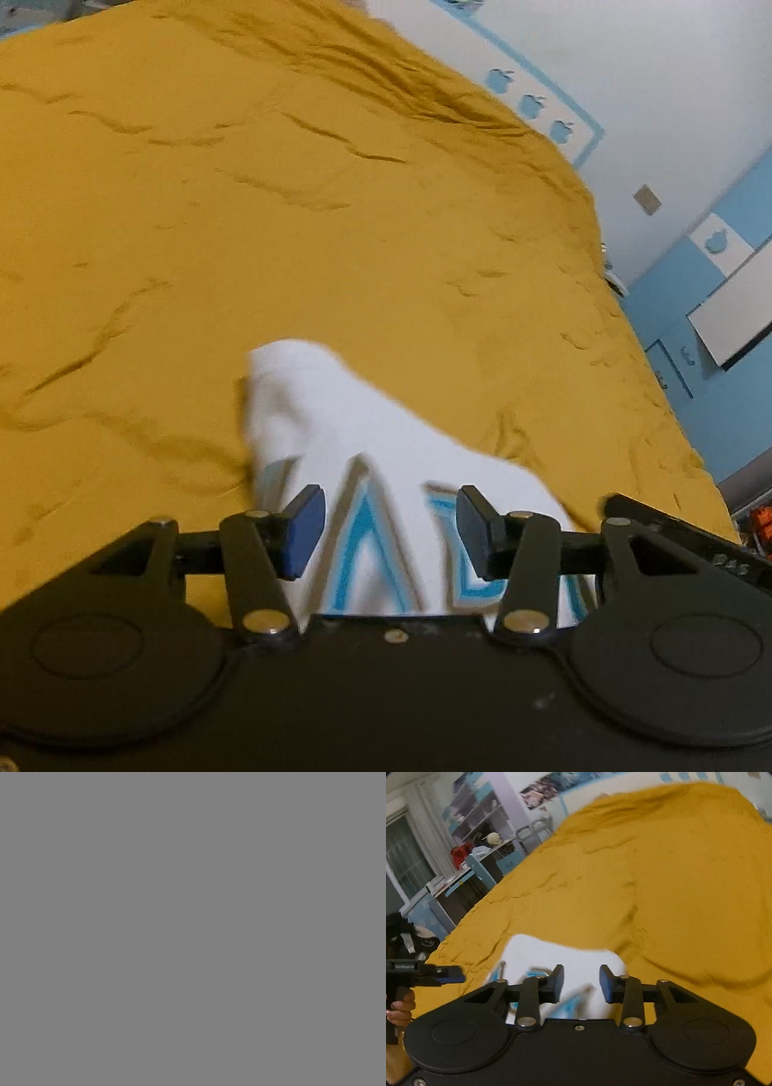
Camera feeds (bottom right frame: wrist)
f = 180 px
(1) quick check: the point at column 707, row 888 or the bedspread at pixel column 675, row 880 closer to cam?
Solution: the point at column 707, row 888
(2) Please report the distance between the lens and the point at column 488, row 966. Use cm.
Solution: 37.0 cm
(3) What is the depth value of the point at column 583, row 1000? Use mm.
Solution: 196 mm
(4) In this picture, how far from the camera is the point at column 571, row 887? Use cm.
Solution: 50.3 cm
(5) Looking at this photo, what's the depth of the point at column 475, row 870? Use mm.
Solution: 1051 mm
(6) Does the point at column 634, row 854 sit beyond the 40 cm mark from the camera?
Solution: yes
